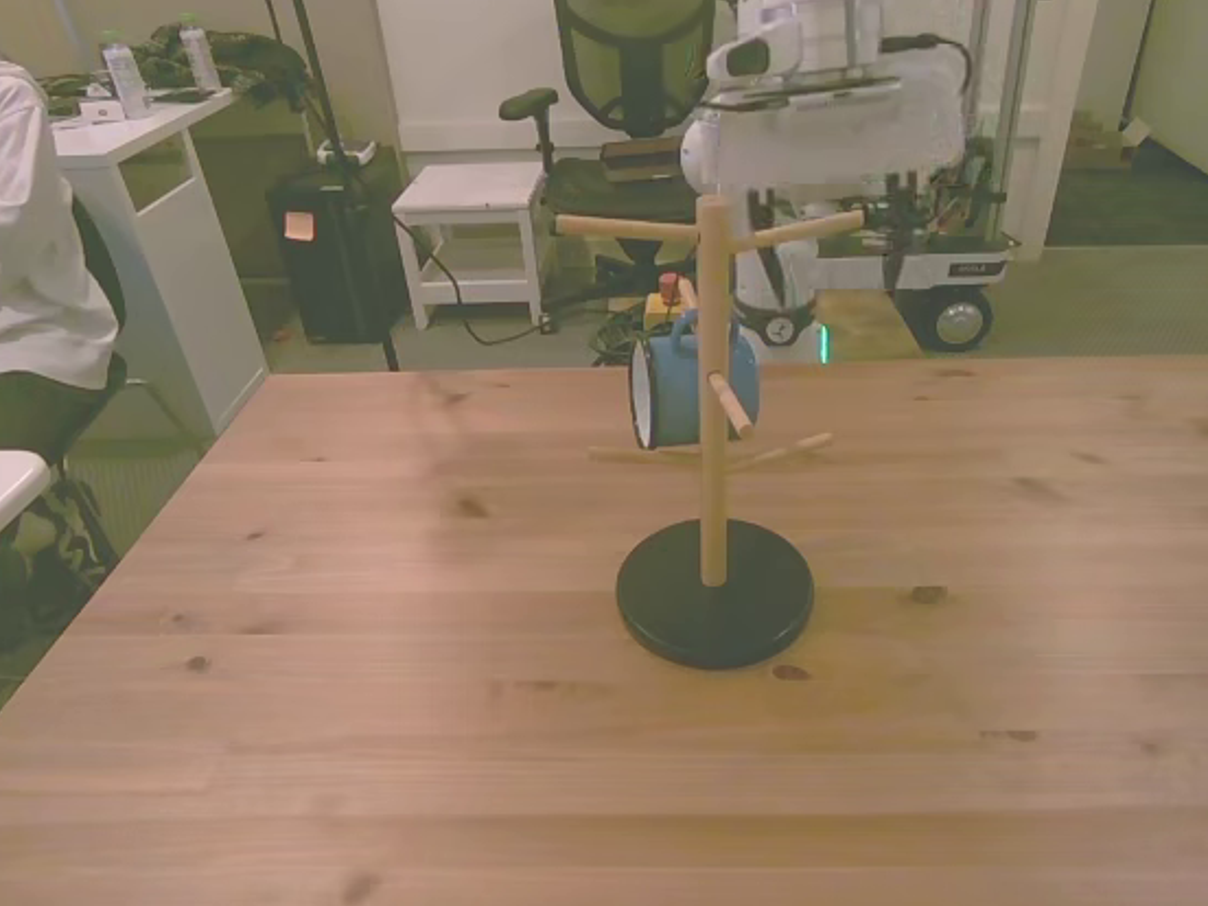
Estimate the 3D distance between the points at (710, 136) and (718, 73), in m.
0.046
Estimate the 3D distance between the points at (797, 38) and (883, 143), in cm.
10.4
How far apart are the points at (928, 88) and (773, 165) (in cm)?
12.4
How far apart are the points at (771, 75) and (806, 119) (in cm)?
4.6
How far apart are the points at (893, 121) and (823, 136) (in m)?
0.053
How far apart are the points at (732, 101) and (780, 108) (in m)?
0.038
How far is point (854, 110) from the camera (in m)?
0.645
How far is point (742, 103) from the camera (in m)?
0.640
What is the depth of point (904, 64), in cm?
63.2
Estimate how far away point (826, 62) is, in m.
0.608
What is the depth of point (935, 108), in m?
0.640
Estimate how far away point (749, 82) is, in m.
0.627
